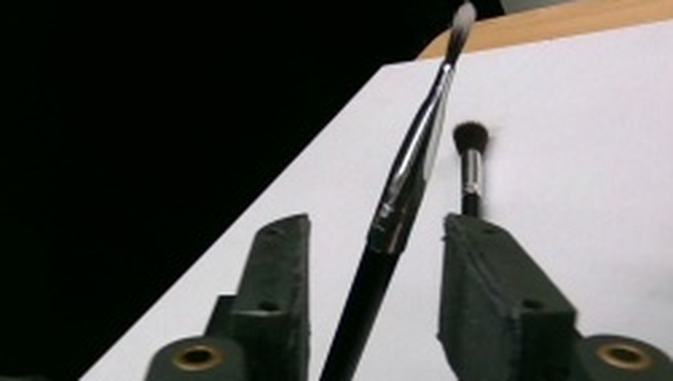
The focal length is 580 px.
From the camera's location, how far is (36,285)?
1.11m

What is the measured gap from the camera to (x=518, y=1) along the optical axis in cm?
166.5

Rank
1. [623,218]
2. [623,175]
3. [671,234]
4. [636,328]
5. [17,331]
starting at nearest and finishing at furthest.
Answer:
[636,328] < [671,234] < [623,218] < [623,175] < [17,331]

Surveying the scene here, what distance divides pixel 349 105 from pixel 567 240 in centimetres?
34.3

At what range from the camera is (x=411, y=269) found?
1.131ft

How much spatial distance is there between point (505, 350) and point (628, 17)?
0.46 meters

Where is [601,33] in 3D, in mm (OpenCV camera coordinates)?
(191, -112, 429)

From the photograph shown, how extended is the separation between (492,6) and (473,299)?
5.528ft

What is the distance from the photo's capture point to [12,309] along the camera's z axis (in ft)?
3.57

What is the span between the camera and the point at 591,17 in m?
0.50

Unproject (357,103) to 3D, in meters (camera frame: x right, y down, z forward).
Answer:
(0.022, -0.087, 0.593)

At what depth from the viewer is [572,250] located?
28.6 centimetres

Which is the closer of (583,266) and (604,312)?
(604,312)

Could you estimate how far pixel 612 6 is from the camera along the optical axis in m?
0.49

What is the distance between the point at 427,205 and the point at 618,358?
0.32m

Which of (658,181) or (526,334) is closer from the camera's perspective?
(526,334)

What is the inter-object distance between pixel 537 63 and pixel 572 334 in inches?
16.12

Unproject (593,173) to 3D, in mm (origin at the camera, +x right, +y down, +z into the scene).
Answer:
(141, -9, 321)

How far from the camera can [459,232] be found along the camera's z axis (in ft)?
0.36

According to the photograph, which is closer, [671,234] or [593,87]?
[671,234]

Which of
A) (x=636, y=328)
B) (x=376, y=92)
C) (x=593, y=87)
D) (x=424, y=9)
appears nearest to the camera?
(x=636, y=328)

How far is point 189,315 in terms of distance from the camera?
45.3 cm

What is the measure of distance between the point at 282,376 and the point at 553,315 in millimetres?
36
